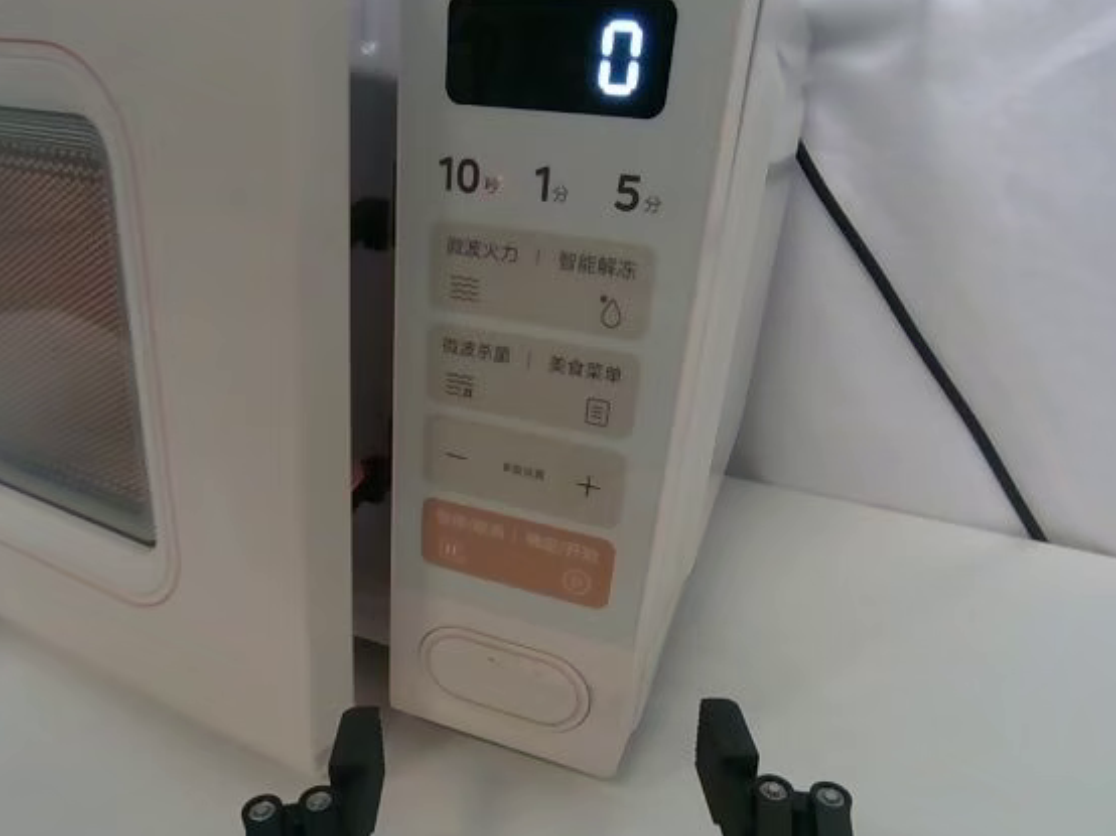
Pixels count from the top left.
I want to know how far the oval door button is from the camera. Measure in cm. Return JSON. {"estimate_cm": 25.2}
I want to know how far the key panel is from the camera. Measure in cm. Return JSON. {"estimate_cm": 20.9}
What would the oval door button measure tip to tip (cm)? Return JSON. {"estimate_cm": 5.6}
